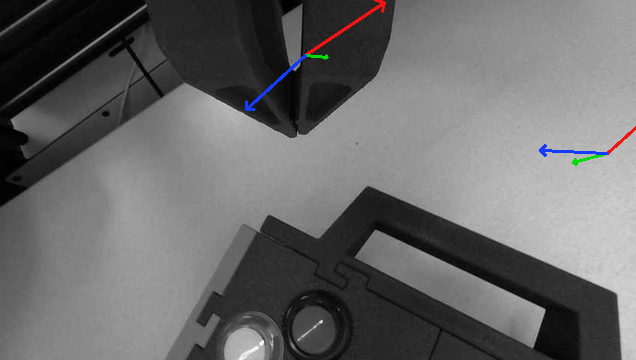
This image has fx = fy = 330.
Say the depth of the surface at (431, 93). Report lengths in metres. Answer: About 0.282 m.
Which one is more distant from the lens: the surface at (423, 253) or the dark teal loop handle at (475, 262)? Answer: The surface at (423, 253).
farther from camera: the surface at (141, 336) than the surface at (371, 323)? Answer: Yes.
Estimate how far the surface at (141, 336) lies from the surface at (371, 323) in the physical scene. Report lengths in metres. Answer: About 0.201 m.
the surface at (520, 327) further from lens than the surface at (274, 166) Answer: No.
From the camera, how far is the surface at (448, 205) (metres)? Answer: About 0.247 m.
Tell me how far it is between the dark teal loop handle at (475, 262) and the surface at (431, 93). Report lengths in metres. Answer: About 0.176 m.
